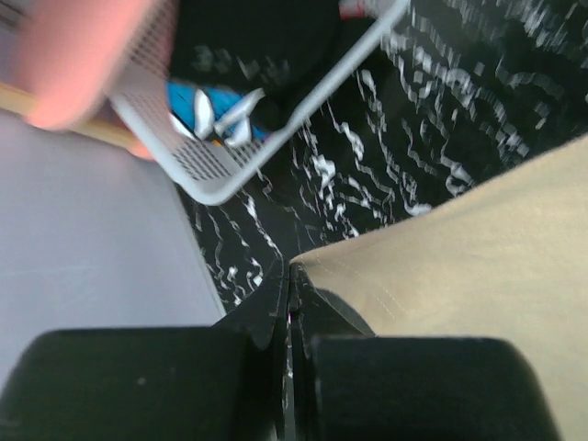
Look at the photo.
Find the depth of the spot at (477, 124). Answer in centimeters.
About 42.3 cm from the camera.
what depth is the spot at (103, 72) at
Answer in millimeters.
That's 408 mm.
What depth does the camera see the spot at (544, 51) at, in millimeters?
Approximately 400 mm.
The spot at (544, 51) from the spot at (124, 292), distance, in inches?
Straight line: 22.7 in.
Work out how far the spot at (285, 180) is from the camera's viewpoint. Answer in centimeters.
Its depth is about 51.9 cm.
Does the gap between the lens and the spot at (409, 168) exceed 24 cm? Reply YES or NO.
YES.
